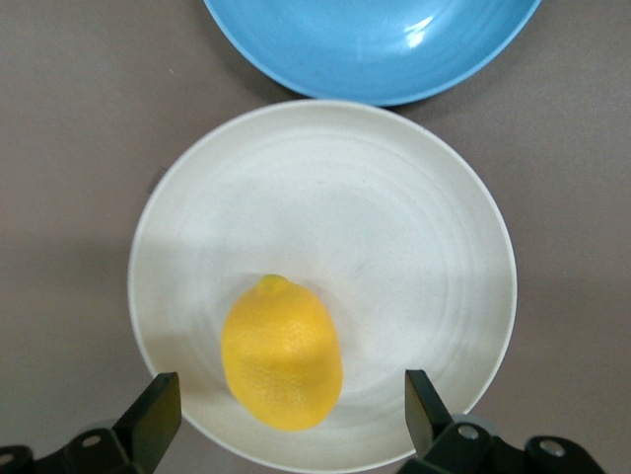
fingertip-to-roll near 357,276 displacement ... Not visible
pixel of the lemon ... 283,354
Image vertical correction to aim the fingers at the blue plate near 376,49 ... Up
